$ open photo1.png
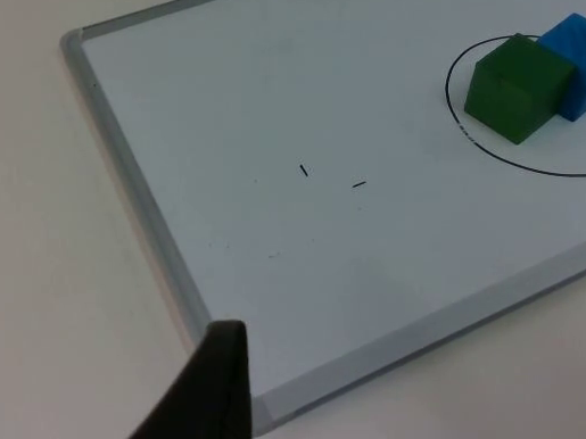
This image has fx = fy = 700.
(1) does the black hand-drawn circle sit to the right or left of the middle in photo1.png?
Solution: right
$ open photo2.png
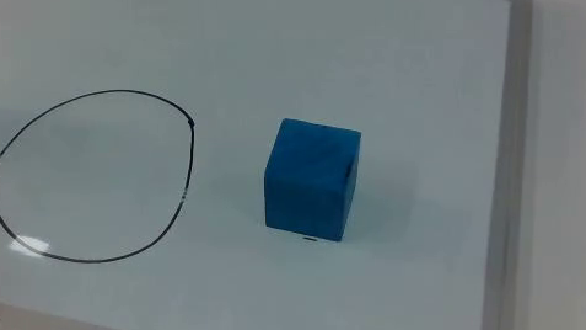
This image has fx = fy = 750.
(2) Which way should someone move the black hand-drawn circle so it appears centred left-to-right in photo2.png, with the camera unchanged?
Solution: right
